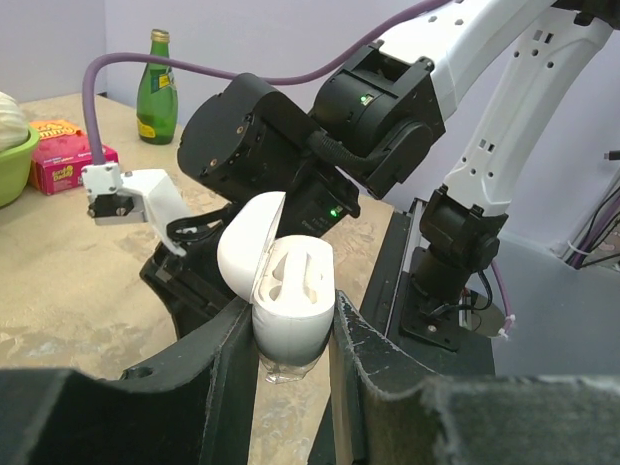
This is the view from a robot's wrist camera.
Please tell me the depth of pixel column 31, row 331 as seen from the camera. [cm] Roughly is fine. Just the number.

34

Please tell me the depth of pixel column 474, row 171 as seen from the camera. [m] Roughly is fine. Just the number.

0.41

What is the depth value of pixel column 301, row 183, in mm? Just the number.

248

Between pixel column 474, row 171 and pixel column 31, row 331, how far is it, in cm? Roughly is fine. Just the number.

45

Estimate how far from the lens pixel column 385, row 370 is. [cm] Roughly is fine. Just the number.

7

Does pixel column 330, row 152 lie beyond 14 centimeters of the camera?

Yes.

